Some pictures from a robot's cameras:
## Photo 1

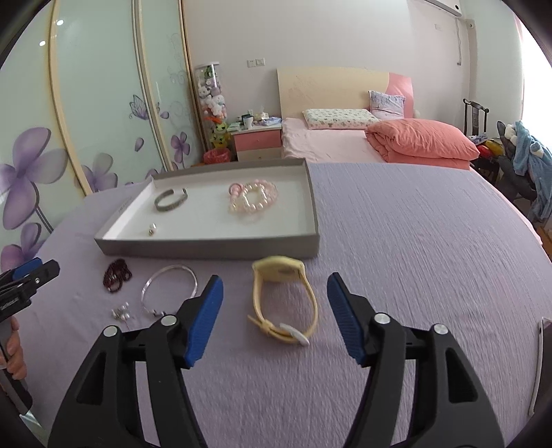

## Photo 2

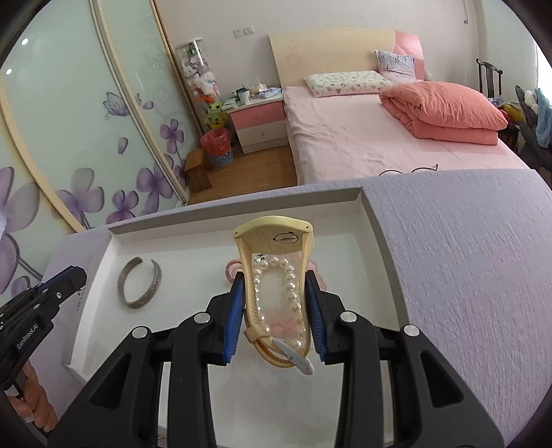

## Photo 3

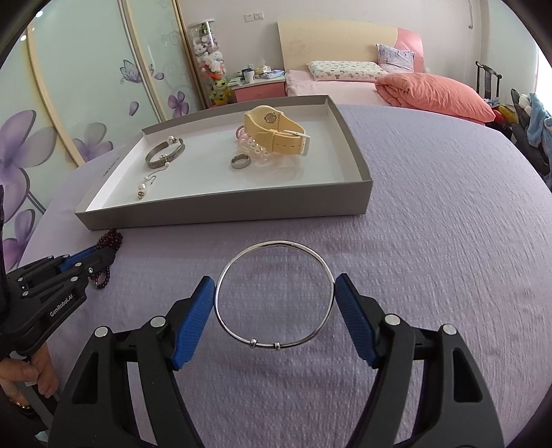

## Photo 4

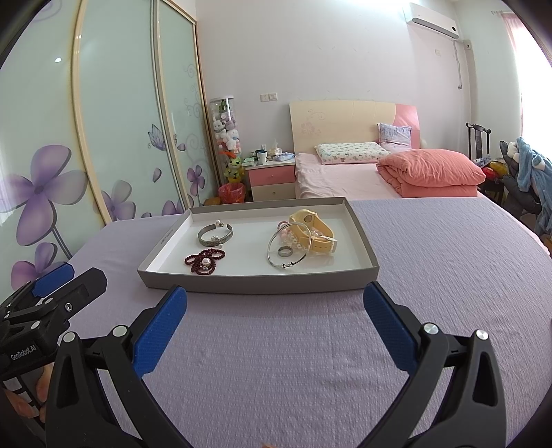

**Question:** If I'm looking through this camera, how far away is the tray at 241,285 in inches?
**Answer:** 9.5 in

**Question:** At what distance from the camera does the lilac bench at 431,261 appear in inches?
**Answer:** 9.9 in

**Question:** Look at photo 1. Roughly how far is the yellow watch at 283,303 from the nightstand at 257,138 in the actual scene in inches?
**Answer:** 73.6 in

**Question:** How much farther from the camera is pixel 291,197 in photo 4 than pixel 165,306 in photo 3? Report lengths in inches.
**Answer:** 76.0 in

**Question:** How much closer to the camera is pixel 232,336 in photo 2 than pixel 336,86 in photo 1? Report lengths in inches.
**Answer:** 65.2 in

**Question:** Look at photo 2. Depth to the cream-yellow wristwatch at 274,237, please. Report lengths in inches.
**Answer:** 4.8 in

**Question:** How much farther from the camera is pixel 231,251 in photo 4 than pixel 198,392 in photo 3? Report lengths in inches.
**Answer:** 9.6 in

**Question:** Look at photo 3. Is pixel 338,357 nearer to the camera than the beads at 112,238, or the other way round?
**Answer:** pixel 338,357

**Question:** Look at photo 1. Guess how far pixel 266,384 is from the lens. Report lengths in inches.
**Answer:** 5.1 in

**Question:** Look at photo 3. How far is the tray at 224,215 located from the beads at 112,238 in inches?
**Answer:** 5.3 in

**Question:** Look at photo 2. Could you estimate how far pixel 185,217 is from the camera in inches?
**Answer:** 8.6 in

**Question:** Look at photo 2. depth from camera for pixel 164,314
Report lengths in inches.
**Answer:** 6.7 in

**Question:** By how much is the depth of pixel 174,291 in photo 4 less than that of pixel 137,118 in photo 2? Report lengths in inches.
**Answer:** 36.0 in

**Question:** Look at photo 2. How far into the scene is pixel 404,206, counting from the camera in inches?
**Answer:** 7.8 in

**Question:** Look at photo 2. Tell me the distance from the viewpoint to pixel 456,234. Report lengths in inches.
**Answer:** 6.2 in

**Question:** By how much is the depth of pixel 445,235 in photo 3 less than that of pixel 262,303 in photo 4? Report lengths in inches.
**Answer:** 4.1 in

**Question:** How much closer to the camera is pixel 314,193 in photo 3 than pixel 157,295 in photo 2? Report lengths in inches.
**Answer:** 1.7 in

